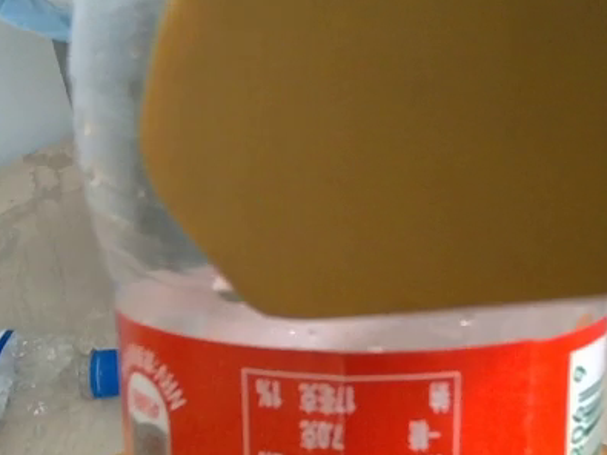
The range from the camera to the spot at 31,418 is 15.0 inches.
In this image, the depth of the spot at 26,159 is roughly 23.6 inches.
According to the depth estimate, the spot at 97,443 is 14.6 inches from the camera.
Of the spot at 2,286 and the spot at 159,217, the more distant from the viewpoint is the spot at 2,286.
